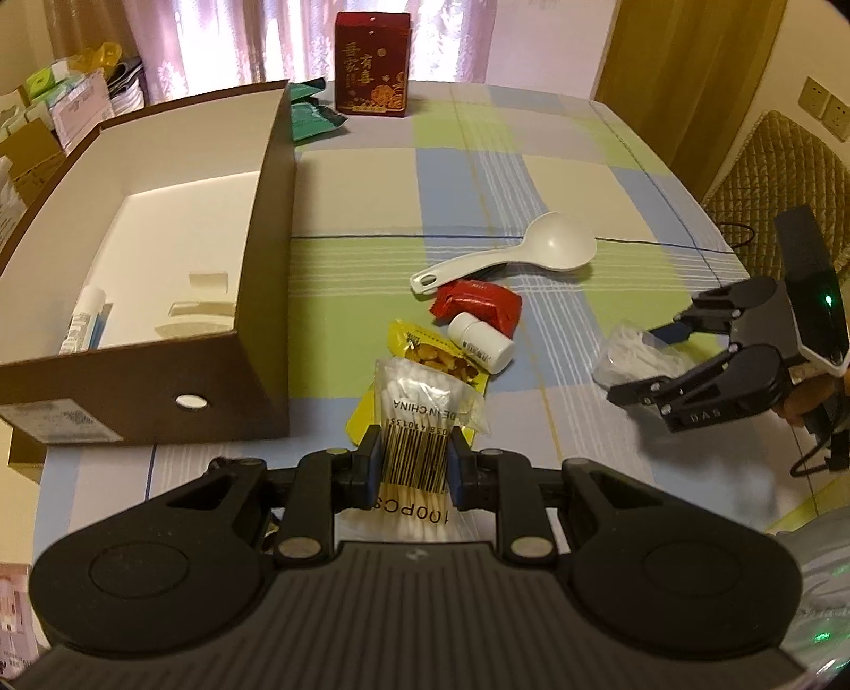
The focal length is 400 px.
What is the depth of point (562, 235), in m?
0.362
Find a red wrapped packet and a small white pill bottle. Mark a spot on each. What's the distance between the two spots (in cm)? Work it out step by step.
Red wrapped packet: pixel (477, 305), depth ≈ 29.8 cm
Small white pill bottle: pixel (480, 341), depth ≈ 27.6 cm
Offset in the image plane ≈ 2.7 cm
Depth offset = 29.8 − 27.6 = 2.2 cm
Distance = √(offset in the image plane² + depth offset²) = √(2.7² + 2.2²) = 3.5 cm
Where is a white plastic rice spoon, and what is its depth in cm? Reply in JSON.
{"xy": [509, 256], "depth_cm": 34.1}
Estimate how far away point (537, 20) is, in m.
0.814
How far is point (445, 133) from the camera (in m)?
0.504
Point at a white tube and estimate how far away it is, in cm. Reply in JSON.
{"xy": [84, 318], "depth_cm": 25.9}
